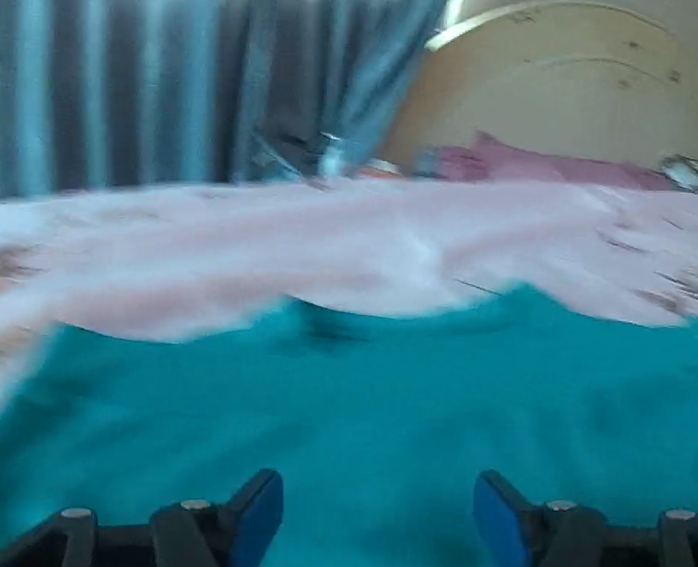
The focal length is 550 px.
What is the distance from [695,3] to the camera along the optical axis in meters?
1.636

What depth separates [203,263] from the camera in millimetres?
338

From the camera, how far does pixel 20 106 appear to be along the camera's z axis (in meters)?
1.191

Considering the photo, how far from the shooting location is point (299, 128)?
1.507 meters

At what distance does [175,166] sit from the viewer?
1443 mm

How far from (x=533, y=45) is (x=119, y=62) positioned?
1234 millimetres

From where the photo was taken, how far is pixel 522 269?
15.78 inches

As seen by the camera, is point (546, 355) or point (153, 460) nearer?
point (153, 460)

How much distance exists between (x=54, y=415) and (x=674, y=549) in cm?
22.9

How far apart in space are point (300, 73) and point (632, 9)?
3.988 feet

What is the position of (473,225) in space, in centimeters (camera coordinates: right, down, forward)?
(10.3, -5.0, 44.9)

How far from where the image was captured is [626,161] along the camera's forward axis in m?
1.890

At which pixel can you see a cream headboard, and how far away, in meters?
(571, 75), 1.662 meters

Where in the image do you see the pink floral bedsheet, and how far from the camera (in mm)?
(175, 251), 347 mm

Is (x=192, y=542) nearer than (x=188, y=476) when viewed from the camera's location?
Yes

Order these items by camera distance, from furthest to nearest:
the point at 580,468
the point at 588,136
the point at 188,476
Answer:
the point at 588,136 → the point at 580,468 → the point at 188,476

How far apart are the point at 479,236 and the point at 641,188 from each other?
1603 millimetres

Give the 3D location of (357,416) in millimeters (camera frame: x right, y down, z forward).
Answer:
(4, 59, 240)

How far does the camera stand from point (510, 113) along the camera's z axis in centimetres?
168.1

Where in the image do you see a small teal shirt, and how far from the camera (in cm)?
[395, 413], 24.4 cm
